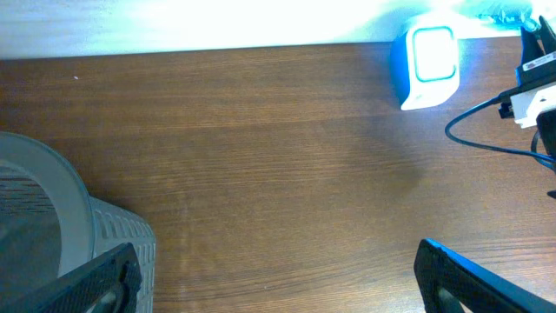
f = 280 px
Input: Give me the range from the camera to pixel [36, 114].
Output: 466 mm
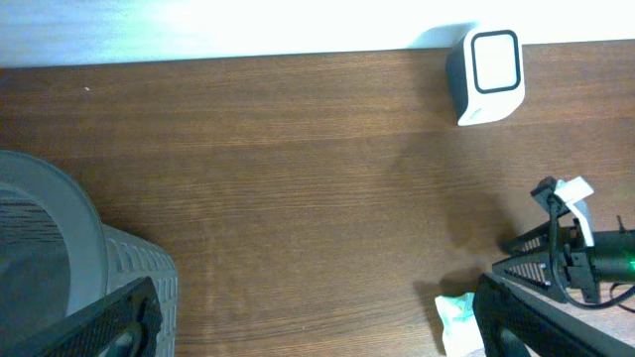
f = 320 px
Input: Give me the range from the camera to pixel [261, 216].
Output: 461 mm
